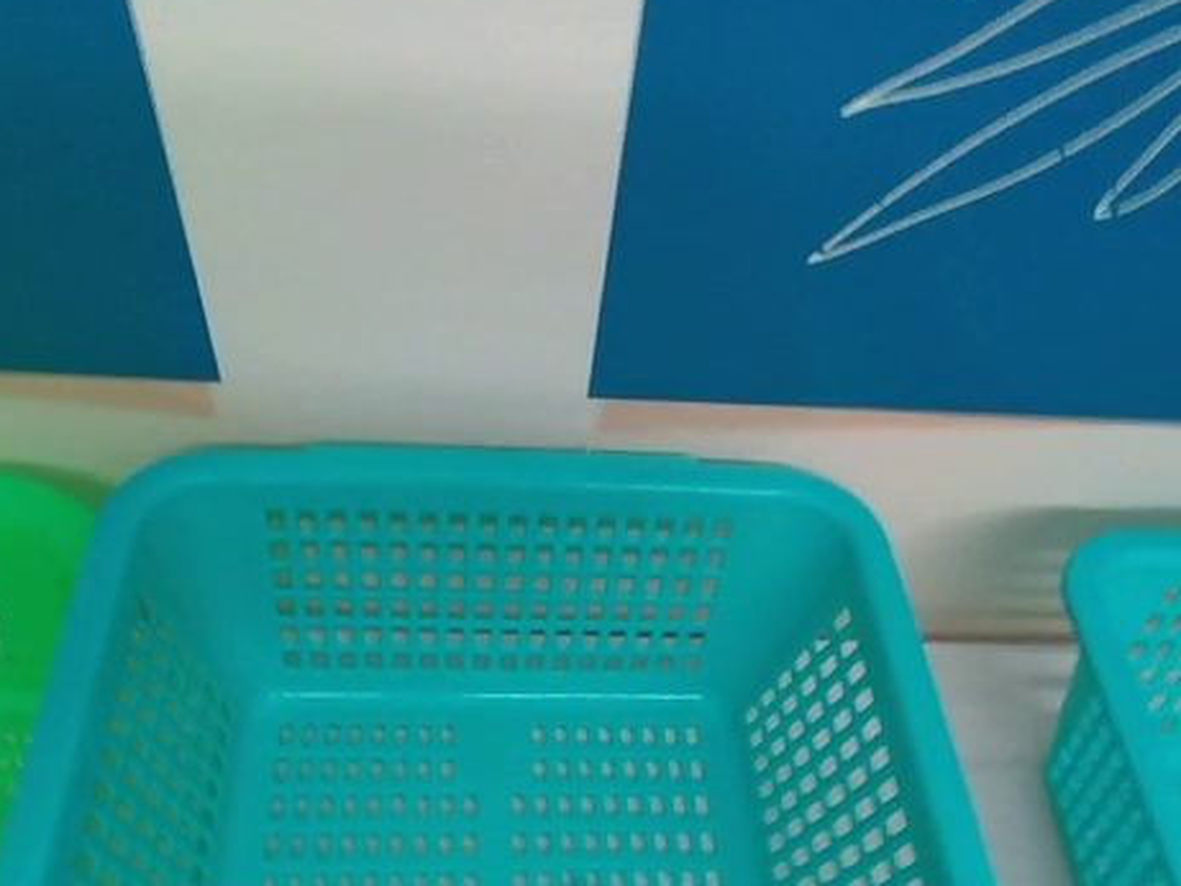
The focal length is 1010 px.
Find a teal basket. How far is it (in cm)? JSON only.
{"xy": [559, 756], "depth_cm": 39.4}
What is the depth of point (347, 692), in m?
0.40
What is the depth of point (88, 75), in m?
0.25
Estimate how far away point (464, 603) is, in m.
0.38
